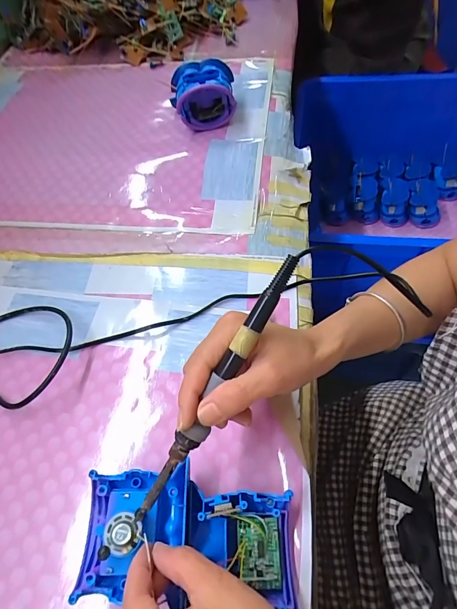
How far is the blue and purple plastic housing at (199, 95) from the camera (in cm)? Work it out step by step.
Edge pixels: (203, 60), (202, 131)
Physical span across the view ≈ 10.3 cm
Span in pixels = √((203 − 202)² + (131 − 60)²) = 71 px
Focal length ≈ 350 px
Distance from the camera = focal length × physical span / span in pixels = 350 × 10.3 / 71 = 50.8 cm
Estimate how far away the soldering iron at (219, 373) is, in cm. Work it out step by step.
Edge pixels: (296, 255), (140, 522)
Physical span across the view ≈ 21.1 cm
Span in pixels = √((296 − 140)² + (522 − 255)²) = 309 px
Distance from the camera = focal length × physical span / span in pixels = 350 × 21.1 / 309 = 23.9 cm
